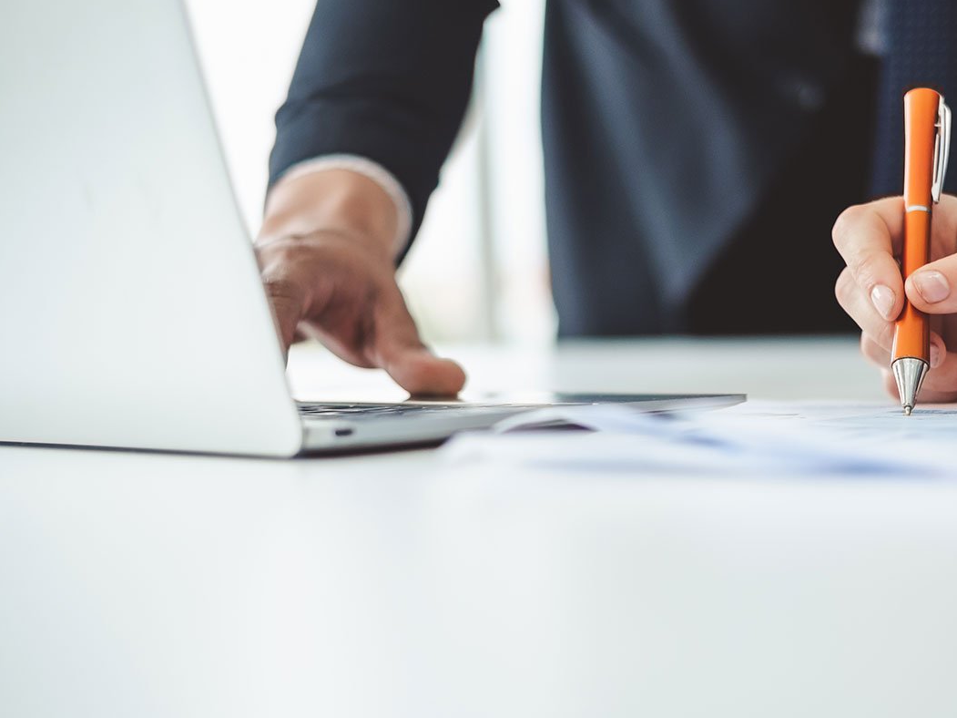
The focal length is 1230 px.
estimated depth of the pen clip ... 482 mm
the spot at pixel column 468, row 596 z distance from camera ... 272 mm
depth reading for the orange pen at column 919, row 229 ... 466 mm
